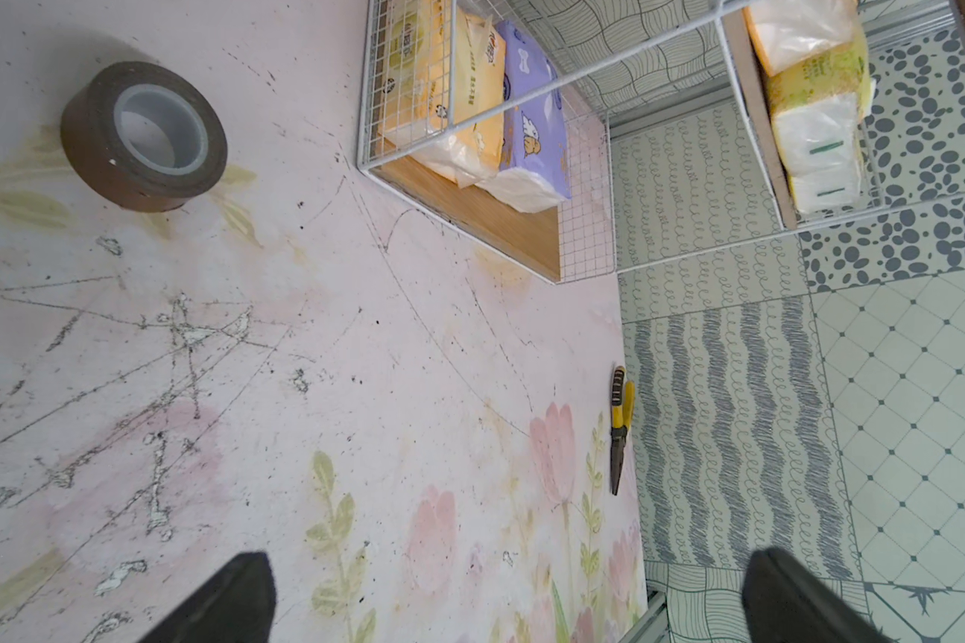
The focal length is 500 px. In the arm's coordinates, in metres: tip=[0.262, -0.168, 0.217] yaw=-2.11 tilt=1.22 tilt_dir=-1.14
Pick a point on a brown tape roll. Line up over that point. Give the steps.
Brown tape roll: at (144, 135)
Where the gripper would land: (77, 557)
Error right in the image ≈ -0.029 m (measured parallel to the ground, though from here the point appears right of the landing spot)
Error up in the image ≈ 0.162 m
Image right, in the arm's axes = (cos(yaw), sin(yaw)) = (cos(-2.11), sin(-2.11)) = (-0.513, -0.858)
Image up, in the arm's axes = (-sin(yaw), cos(yaw)) = (0.858, -0.513)
Move = error right · image right + error up · image up = -0.029 · (-0.513, -0.858) + 0.162 · (0.858, -0.513) = (0.154, -0.058) m
Target = tip + move = (0.262, -0.168) + (0.154, -0.058) = (0.416, -0.226) m
Length of the move = √(0.154² + (-0.058)²) = 0.165 m
Lined up before moving (within 0.02 m)? 0.165 ≥ 0.02, so no
